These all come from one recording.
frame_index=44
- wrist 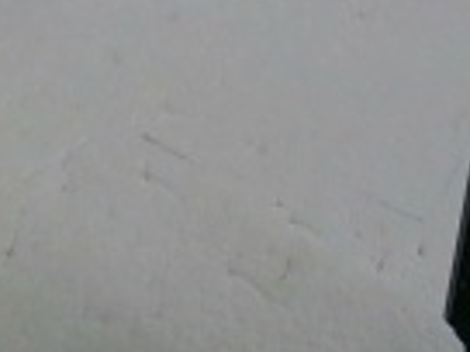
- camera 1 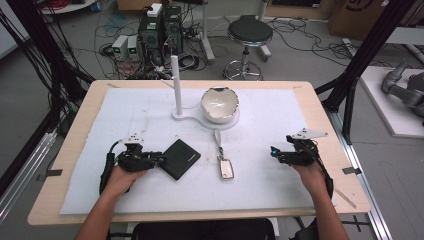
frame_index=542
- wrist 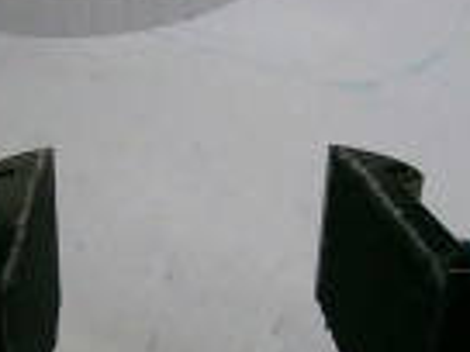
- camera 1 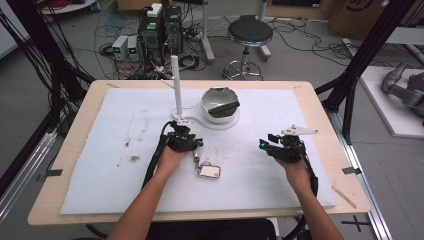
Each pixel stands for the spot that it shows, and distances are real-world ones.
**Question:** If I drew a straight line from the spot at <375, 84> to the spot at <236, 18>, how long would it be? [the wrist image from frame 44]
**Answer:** About 1.6 in, straight-line.

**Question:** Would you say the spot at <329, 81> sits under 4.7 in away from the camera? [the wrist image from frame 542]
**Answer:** No

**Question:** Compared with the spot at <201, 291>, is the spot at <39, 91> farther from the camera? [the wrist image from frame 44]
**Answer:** Yes

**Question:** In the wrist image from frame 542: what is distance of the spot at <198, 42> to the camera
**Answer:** 9.2 in, roughly.

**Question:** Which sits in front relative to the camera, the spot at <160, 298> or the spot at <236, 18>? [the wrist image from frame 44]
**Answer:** The spot at <160, 298> is closer.

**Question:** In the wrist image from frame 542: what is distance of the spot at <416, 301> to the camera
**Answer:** Depth: 3.4 in.

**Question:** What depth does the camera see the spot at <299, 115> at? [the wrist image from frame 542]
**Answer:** The spot at <299, 115> sits about 8.4 in away.

